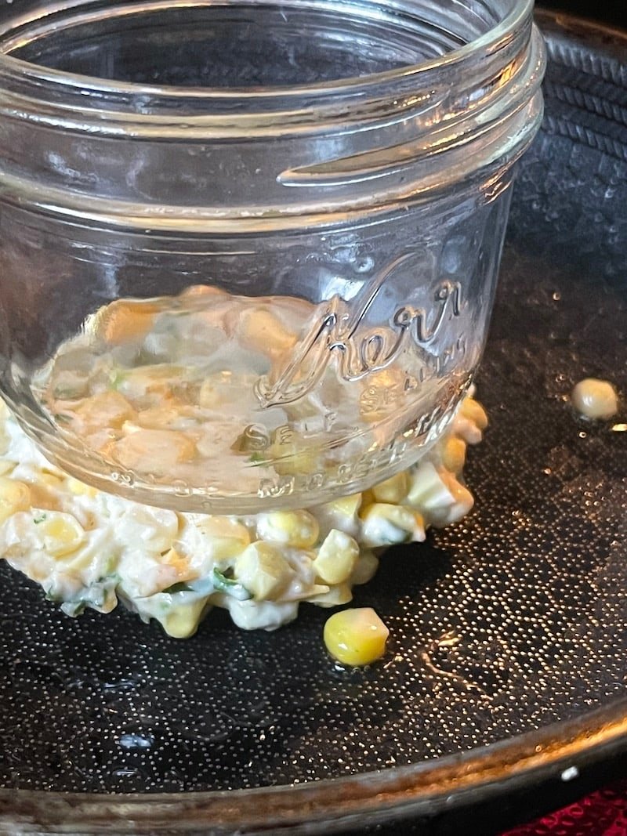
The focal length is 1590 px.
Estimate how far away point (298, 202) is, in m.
0.21
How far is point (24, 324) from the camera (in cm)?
24.3
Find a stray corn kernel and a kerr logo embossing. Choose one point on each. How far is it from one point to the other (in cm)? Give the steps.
Stray corn kernel: pixel (355, 636), depth: about 23.3 cm
Kerr logo embossing: pixel (356, 339), depth: about 23.8 cm
Gap in the image plane: about 4.4 cm
Depth gap = 23.8 - 23.3 = 0.5 cm
Total distance = sqrt(gap in the image plane^2 + depth gap^2) = sqrt(4.4^2 + 0.5^2) = 4.4 cm
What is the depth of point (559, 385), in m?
0.29
